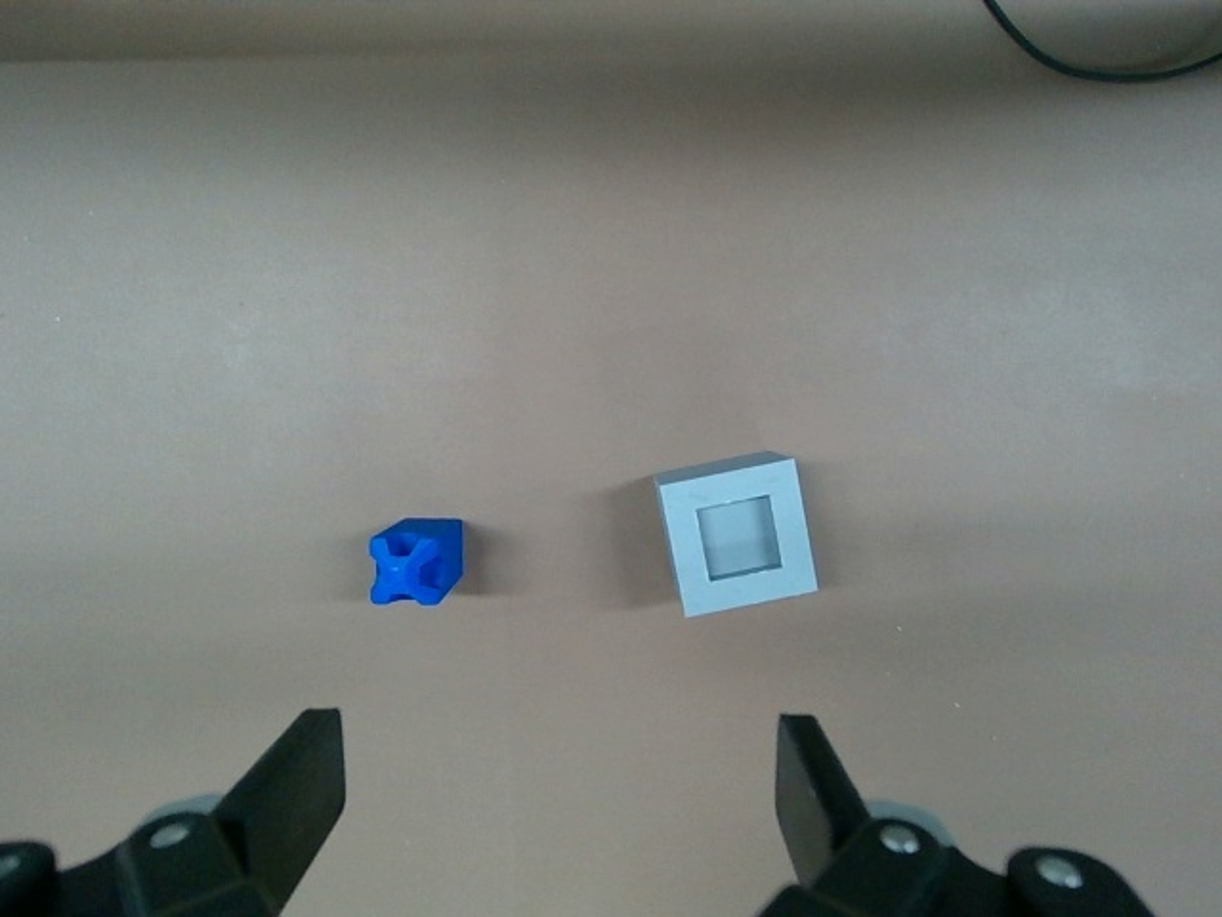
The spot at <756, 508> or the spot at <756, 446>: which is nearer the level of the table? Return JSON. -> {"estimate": "spot at <756, 446>"}
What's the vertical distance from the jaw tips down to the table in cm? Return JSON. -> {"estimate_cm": 41}
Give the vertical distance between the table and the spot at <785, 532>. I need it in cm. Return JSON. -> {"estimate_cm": 8}
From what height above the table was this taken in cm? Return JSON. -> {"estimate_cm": 56}
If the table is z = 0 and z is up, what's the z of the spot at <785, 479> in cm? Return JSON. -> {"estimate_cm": 8}
